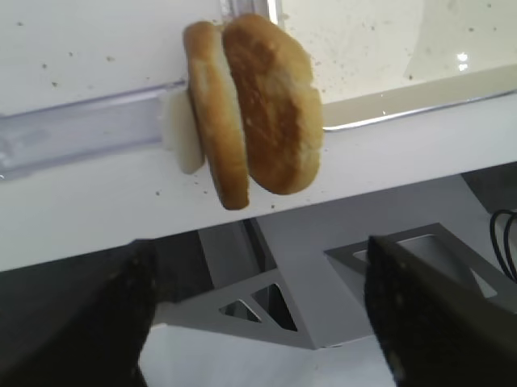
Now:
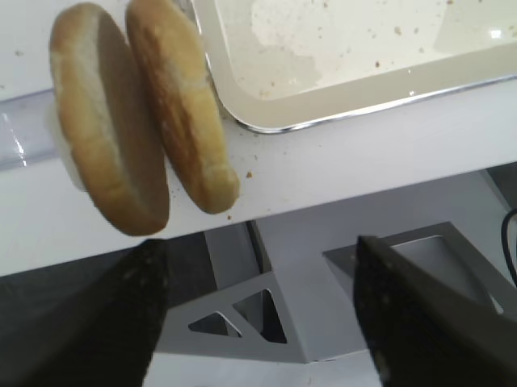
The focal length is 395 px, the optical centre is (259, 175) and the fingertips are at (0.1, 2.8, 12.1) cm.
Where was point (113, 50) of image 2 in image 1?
[228, 59]
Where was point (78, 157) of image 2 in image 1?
[217, 139]
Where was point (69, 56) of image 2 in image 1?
[211, 63]
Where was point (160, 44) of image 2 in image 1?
[275, 56]
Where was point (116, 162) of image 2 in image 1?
[242, 145]
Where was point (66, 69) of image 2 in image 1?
[210, 72]
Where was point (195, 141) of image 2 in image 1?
[300, 129]
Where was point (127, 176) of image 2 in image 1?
[245, 156]
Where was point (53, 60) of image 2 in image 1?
[196, 65]
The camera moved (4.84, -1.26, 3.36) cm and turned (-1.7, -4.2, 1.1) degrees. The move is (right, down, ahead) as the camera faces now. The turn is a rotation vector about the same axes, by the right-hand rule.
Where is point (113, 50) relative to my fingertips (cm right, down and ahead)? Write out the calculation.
Match in image 1: (228, 59)
Lens distortion: small
Without the rotation = (228, 59) rotated by (1.7, 4.2, -1.1) degrees = (255, 47)
Disparity in x = 255 - 113 = 142 px
Pixels from centre = 255 - 259 = -4 px
Depth = (focal length * move right - pixels from centre * move ahead) / disparity = (395 * 4.84 - (-4) * 3.36) / 142 = (1911.8 - (-13.44)) / 142 = 1925.24 / 142 = 13.6 cm
Right of the camera = (x - centre x) * depth / focal length = (113 - 259) * 13.6 / 395 = -5.0 cm
Down from the camera = (y - centre y) * depth / focal length = (50 - 175) * 13.6 / 395 = -4.3 cm
From the fingertips = (right, down, depth) - fingertips = (-5.0, -4.3, 13.6) - (0.1, 2.8, 12.1) = (-5.1, -7.1, 1.5) cm
Would closing now pinch that exact spot? no
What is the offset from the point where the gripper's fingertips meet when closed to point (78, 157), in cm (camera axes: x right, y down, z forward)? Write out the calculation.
Match in image 1: (217, 139)
Lens distortion: small
Without the rotation = (217, 139) rotated by (1.7, 4.2, -1.1) degrees = (245, 128)
Disparity in x = 245 - 78 = 167 px
Pixels from centre = 245 - 259 = -14 px
Depth = (focal length * move right - pixels from centre * move ahead) / disparity = (395 * 4.84 - (-14) * 3.36) / 167 = (1911.8 - (-47.04)) / 167 = 1958.84 / 167 = 11.7 cm
Right of the camera = (x - centre x) * depth / focal length = (78 - 259) * 11.7 / 395 = -5.4 cm
Down from the camera = (y - centre y) * depth / focal length = (157 - 175) * 11.7 / 395 = -0.5 cm
From the fingertips = (right, down, depth) - fingertips = (-5.4, -0.5, 11.7) - (0.1, 2.8, 12.1) = (-5.5, -3.3, -0.4) cm
Would closing now pinch that exact spot? no
